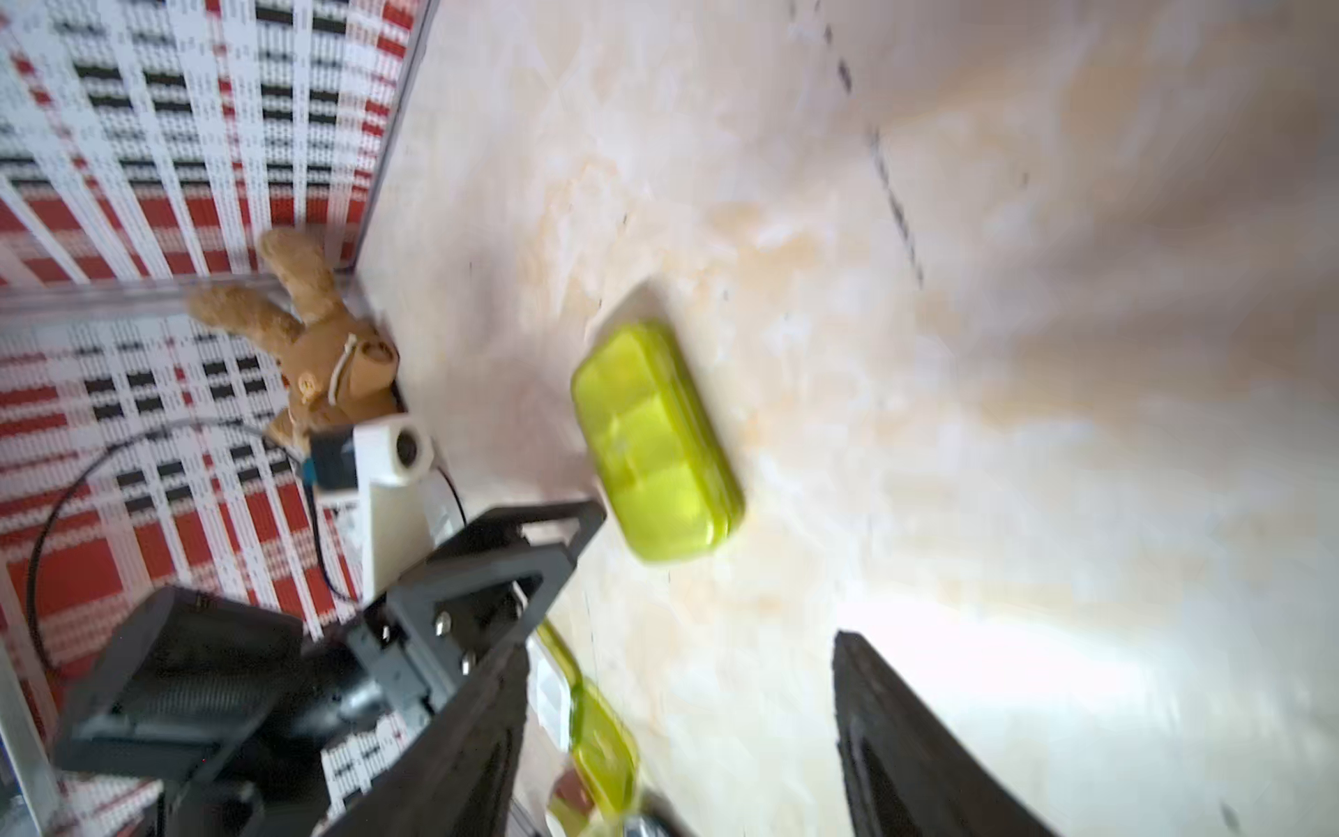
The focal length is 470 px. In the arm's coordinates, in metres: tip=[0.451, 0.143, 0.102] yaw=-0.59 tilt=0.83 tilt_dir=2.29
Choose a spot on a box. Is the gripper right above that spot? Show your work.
Box: pixel (655, 441)
Spot straight below the gripper: (880, 520)
Gap right in the picture ≈ -0.088 m
Gap up in the picture ≈ 0.008 m
Picture right, in the arm's axes = (cos(yaw), sin(yaw)) = (cos(-0.59), sin(-0.59)) = (0.831, -0.556)
Picture up, in the arm's axes = (-sin(yaw), cos(yaw)) = (0.556, 0.831)
Move = gap right × picture right + gap up × picture up = -0.088 × (0.831, -0.556) + 0.008 × (0.556, 0.831) = (-0.069, 0.056) m
Goal = tip + move = (0.451, 0.143) + (-0.069, 0.056) = (0.382, 0.199) m
Distance to move = √((-0.069)² + 0.056²) = 0.089 m
Lined up (within 0.02 m)? 0.089 ≥ 0.02, so no
